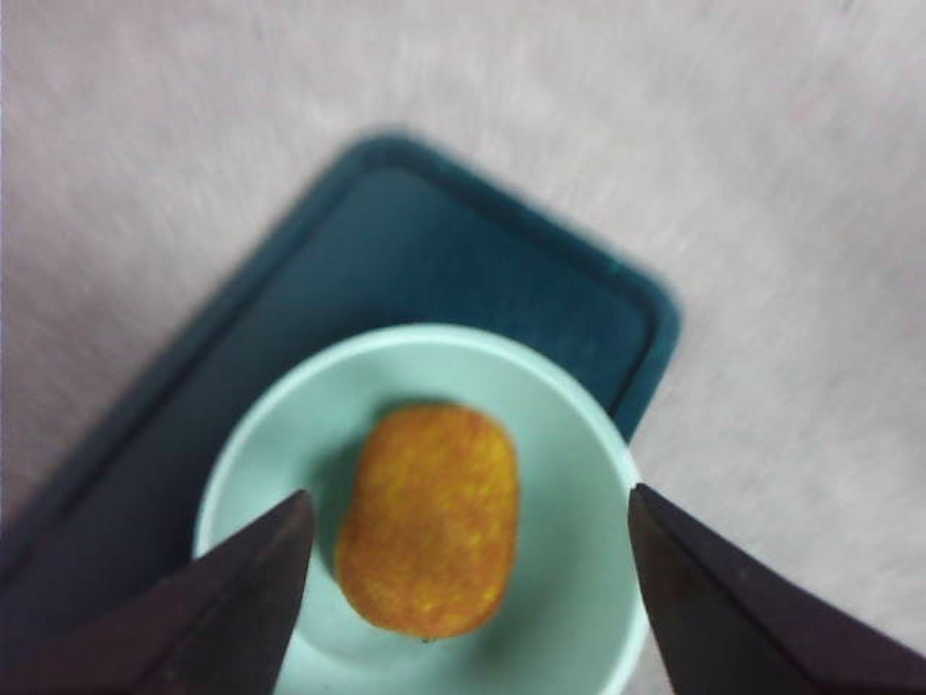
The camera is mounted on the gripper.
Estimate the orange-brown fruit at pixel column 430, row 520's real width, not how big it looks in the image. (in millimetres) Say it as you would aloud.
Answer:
Fifty-two millimetres.
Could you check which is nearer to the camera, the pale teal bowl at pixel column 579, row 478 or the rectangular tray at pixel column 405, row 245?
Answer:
The pale teal bowl.
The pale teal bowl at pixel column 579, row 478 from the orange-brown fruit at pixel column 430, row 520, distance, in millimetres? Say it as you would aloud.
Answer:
Fifty-two millimetres.
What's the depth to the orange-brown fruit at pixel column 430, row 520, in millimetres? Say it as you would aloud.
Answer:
One hundred ninety millimetres.
